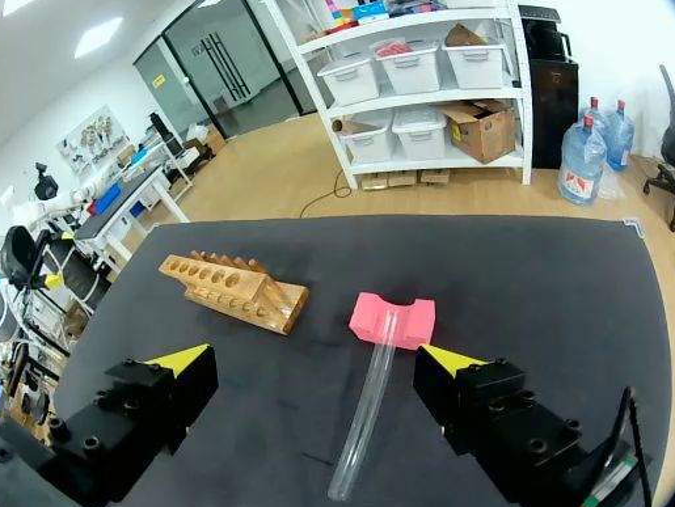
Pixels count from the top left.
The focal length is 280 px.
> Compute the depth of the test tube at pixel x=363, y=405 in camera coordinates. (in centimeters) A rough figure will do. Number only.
24
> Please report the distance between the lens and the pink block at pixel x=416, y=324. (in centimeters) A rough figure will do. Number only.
25
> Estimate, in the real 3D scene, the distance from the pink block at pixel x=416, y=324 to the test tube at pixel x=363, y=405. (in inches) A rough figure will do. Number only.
4
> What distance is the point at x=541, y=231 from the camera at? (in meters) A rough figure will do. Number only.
0.30
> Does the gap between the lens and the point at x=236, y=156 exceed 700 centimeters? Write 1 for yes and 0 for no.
0
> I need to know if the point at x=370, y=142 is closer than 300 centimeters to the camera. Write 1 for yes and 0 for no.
1
